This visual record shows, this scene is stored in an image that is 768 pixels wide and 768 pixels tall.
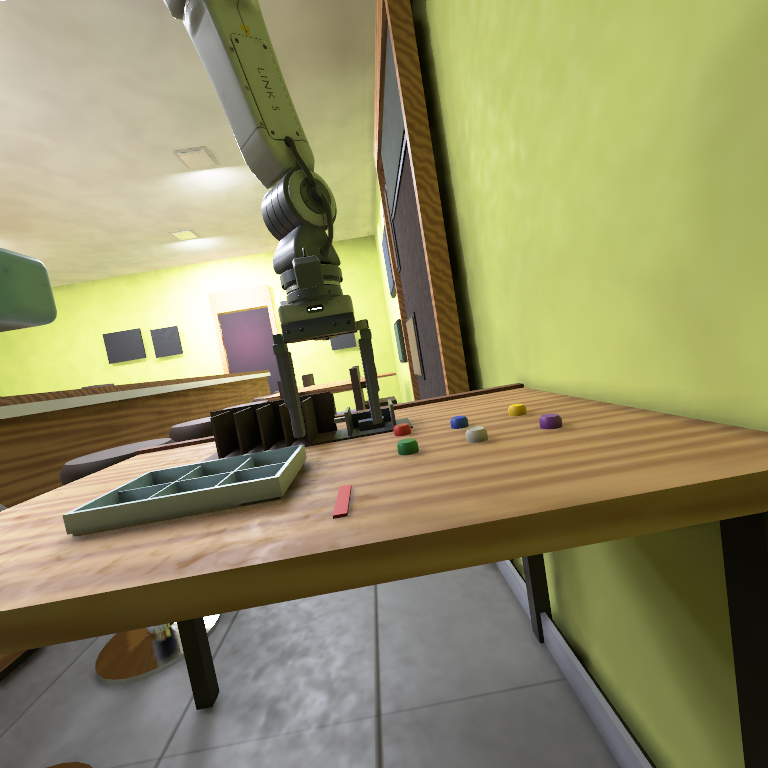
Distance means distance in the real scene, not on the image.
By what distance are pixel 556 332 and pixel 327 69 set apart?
3061 millimetres

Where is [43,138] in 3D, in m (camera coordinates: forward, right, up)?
(2.930, -2.795, 2.015)

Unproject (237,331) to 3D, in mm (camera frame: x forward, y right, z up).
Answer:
(6531, -2681, 961)

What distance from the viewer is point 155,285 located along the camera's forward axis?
646.0 cm

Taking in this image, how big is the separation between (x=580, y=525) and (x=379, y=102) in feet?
8.312

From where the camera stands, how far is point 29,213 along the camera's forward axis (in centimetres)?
397.2

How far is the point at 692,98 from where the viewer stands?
17.77 inches

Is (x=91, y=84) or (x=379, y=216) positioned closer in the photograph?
(x=91, y=84)

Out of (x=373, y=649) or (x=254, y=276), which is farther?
(x=254, y=276)

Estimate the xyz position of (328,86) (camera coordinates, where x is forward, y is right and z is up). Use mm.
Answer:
(2895, -450, 2413)

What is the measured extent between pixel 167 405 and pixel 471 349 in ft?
7.467

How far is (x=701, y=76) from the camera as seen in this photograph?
1.431 ft

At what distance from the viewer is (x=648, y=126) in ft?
1.708

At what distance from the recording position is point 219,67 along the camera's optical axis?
349 millimetres

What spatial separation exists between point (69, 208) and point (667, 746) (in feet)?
19.397

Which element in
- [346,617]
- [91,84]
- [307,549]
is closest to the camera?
[307,549]

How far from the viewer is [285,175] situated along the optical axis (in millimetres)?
365

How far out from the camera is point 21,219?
160.02 inches

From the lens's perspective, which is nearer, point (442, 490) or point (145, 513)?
point (442, 490)

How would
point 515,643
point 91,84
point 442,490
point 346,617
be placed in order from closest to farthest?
point 442,490 < point 515,643 < point 346,617 < point 91,84

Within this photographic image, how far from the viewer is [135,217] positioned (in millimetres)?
4454

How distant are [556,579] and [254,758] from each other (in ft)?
3.171

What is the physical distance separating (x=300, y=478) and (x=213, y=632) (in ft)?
4.343
